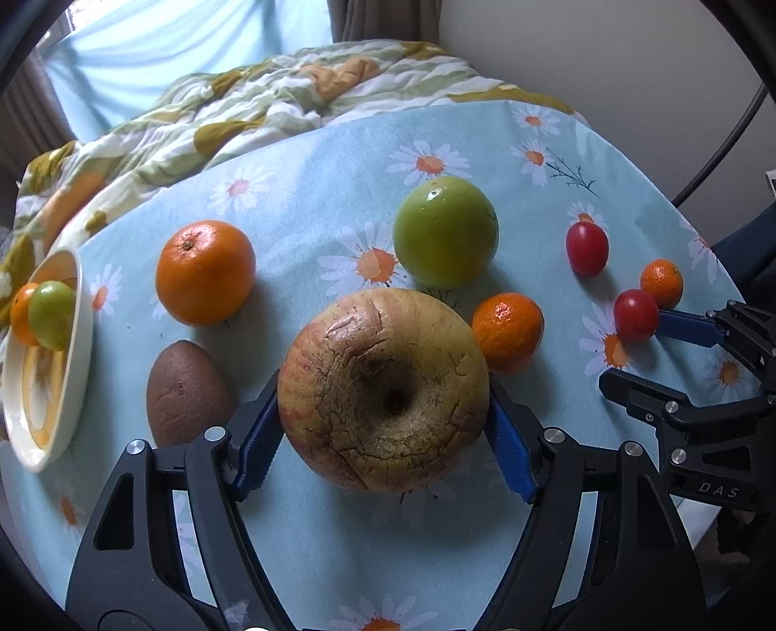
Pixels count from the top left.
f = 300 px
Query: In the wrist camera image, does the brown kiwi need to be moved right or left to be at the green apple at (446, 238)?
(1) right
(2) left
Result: (1) right
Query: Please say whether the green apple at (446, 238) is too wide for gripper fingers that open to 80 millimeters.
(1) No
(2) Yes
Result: (1) No
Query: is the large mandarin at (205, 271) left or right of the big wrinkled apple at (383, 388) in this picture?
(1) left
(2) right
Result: (1) left
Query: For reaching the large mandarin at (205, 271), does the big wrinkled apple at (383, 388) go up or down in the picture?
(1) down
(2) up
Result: (2) up
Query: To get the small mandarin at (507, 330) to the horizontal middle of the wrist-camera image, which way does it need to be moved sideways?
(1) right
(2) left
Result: (2) left
